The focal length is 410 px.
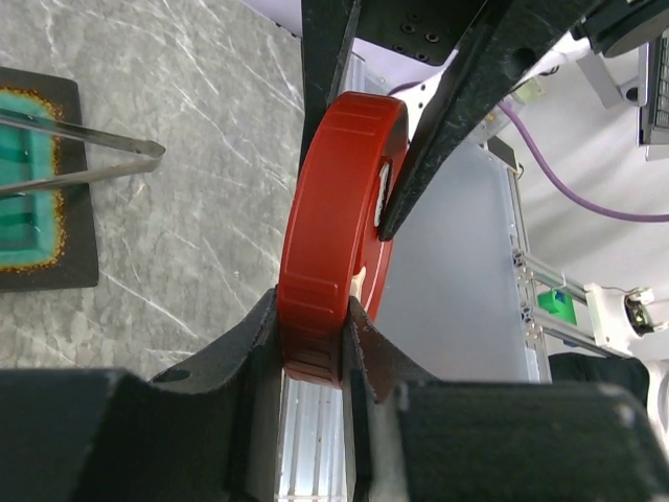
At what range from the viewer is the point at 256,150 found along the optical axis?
53.2 centimetres

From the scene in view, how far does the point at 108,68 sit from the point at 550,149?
40.84 inches

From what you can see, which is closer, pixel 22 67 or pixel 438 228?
pixel 22 67

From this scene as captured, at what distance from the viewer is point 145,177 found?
43.0cm

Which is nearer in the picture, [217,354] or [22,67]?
[217,354]

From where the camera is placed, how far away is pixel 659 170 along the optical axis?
109.2 centimetres

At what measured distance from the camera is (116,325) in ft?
1.21

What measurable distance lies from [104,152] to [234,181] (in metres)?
0.14

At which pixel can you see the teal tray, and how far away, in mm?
[31,263], 328 mm

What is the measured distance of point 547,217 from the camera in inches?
52.43

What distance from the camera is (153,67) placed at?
47.8 centimetres

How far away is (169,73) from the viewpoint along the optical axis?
490 mm

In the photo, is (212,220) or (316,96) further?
(212,220)

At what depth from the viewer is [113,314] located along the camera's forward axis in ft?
1.21

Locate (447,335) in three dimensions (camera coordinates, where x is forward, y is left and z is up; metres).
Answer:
(0.642, -0.180, -0.128)

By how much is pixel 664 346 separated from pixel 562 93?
0.63 metres

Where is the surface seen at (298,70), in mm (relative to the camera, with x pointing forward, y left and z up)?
(636, 54, 285)

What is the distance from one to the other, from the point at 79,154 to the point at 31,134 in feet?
0.13
